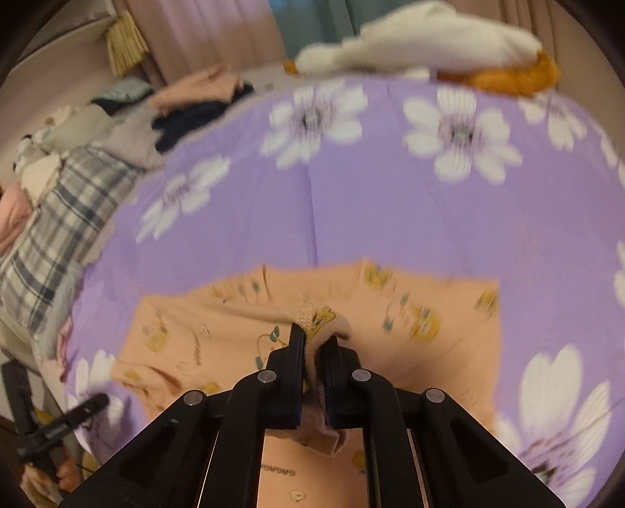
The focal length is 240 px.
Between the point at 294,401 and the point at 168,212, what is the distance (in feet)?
1.636

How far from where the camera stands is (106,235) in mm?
498

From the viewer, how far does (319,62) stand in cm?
55.1

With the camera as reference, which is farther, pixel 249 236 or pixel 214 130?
pixel 214 130

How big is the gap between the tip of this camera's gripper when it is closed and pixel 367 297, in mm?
101

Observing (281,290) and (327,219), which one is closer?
(281,290)

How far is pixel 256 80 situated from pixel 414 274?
0.941 metres

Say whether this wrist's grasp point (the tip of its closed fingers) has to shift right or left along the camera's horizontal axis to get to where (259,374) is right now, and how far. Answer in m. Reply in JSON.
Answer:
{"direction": "left", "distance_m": 0.019}

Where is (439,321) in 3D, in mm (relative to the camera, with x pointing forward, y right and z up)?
(184, 109, -46)

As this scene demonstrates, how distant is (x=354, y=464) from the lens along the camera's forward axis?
0.452 feet

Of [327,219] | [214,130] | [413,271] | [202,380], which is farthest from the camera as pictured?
[214,130]

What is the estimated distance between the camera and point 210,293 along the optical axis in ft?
0.880

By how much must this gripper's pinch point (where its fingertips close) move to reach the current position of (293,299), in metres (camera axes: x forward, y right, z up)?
(0.108, -0.020, 0.005)

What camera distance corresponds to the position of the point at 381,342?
0.190 m

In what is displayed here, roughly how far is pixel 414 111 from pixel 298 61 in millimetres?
532

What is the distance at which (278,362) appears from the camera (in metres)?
0.088

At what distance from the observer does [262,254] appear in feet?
0.957

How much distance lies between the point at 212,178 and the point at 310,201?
0.882 feet

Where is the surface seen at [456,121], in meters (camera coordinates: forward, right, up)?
(0.333, 0.273, 0.277)

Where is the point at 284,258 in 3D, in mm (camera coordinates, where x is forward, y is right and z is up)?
(277, -32, 12)

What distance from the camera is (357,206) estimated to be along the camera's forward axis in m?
0.293

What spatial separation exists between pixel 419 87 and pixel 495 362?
1.642 feet

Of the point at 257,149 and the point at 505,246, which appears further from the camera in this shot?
the point at 257,149

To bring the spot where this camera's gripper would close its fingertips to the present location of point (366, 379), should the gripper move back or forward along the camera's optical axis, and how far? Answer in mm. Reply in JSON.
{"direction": "back", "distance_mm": 55}

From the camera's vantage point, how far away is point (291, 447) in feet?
0.512

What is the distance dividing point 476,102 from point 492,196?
0.269 m

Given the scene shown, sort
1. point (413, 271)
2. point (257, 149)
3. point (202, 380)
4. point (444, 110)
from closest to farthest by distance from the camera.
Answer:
point (202, 380), point (413, 271), point (444, 110), point (257, 149)
